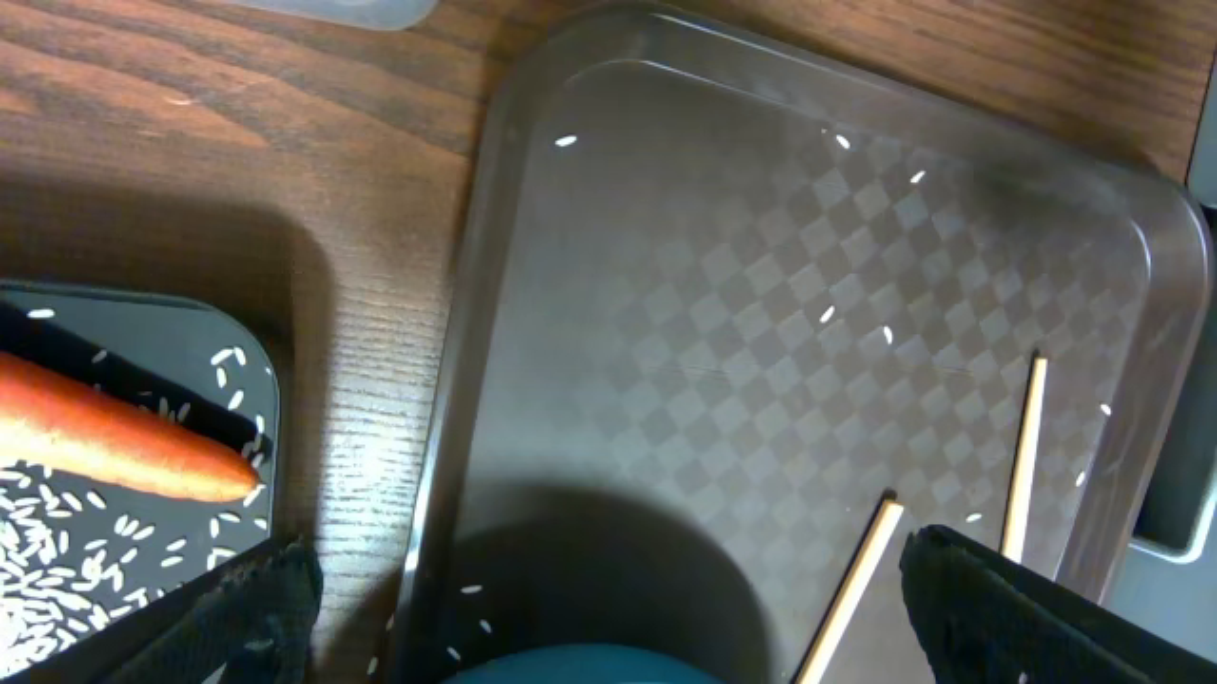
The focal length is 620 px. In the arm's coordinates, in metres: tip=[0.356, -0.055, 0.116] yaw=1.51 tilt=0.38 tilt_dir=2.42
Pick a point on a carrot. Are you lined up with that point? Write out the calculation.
Carrot: at (73, 430)
Going straight down, the gripper lands at: (525, 385)
Offset right in the picture ≈ -0.127 m
Offset up in the picture ≈ -0.004 m
Picture right, in the arm's axes = (cos(yaw), sin(yaw)) = (cos(1.51), sin(1.51)) = (0.061, 0.998)
Picture up, in the arm's axes = (-sin(yaw), cos(yaw)) = (-0.998, 0.061)
Move = offset right * picture right + offset up * picture up = -0.127 * (0.061, 0.998) + (-0.004) * (-0.998, 0.061) = (-0.004, -0.127) m
Goal = tip + move = (0.356, -0.055) + (-0.004, -0.127) = (0.352, -0.182) m
Distance to move = sqrt((-0.004)^2 + (-0.127)^2) = 0.127 m
Lined up (within 0.02 m)? 0.127 >= 0.02, so no
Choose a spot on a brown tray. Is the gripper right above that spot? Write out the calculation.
Brown tray: at (784, 253)
Going straight down, the gripper lands at: (525, 385)
Offset right in the picture ≈ 0.094 m
Offset up in the picture ≈ 0.046 m
Picture right, in the arm's axes = (cos(yaw), sin(yaw)) = (cos(1.51), sin(1.51)) = (0.061, 0.998)
Picture up, in the arm's axes = (-sin(yaw), cos(yaw)) = (-0.998, 0.061)
Move = offset right * picture right + offset up * picture up = 0.094 * (0.061, 0.998) + 0.046 * (-0.998, 0.061) = (-0.040, 0.097) m
Goal = tip + move = (0.356, -0.055) + (-0.040, 0.097) = (0.316, 0.042) m
Distance to move = sqrt((-0.040)^2 + 0.097^2) = 0.105 m
Lined up (within 0.02 m)? 0.105 >= 0.02, so no
